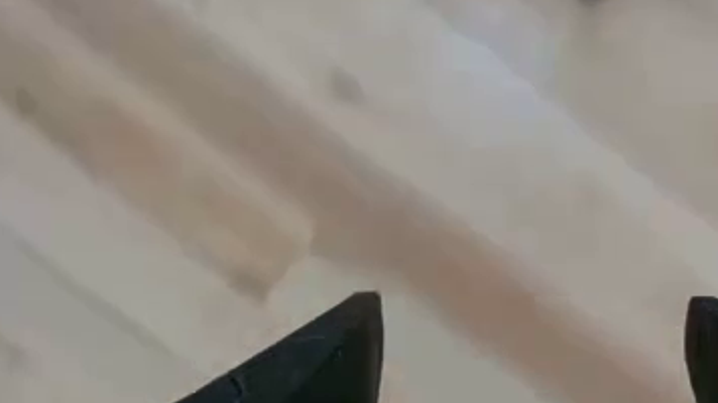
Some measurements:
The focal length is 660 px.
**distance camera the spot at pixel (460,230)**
29.3 cm.

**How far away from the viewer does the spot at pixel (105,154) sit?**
32.6 cm.

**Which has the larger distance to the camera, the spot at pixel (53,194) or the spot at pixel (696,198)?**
The spot at pixel (53,194).

